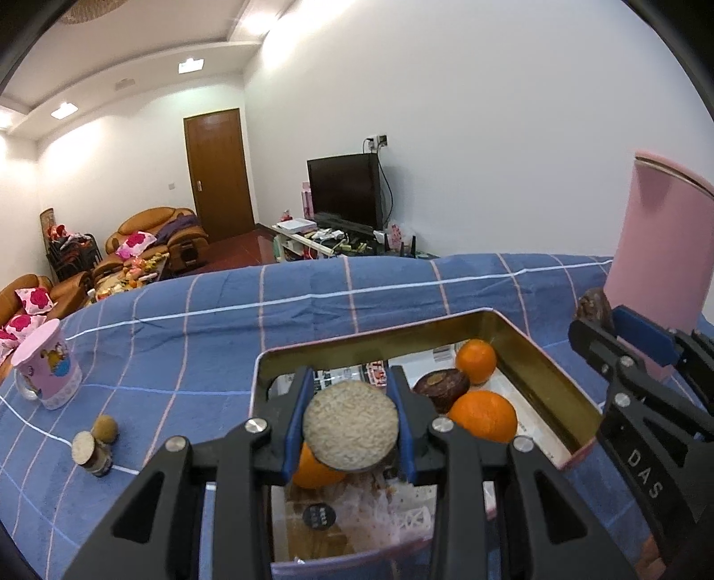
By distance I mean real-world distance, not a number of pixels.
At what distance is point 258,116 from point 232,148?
791mm

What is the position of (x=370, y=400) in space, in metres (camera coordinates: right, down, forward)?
(0.008, 0.034, 0.093)

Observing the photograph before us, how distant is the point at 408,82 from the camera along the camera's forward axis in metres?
1.046

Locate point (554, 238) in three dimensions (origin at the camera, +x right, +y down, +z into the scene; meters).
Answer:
(0.781, -0.254, 0.803)

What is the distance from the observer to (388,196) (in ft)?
4.899

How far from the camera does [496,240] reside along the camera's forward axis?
41.09 inches

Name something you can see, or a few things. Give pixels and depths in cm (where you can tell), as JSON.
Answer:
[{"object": "pink cartoon mug", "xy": [47, 373]}, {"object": "open pink tin", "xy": [558, 370], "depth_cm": 14.0}, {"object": "blue checked cloth", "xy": [201, 321], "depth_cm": 25.6}, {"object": "dark brown fruit", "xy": [442, 387], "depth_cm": 17.0}]

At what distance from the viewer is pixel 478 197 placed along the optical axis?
1.042 m

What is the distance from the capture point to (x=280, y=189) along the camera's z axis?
9.629 ft

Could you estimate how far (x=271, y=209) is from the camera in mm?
3399

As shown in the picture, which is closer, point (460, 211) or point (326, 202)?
point (460, 211)

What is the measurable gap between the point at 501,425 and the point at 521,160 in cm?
108.9

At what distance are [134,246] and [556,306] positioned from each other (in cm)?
356.9

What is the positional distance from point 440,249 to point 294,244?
114.5cm

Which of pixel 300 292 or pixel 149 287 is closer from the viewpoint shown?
pixel 300 292

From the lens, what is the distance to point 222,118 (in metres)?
3.101

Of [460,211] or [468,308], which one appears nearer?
[468,308]

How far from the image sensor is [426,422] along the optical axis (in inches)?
3.17
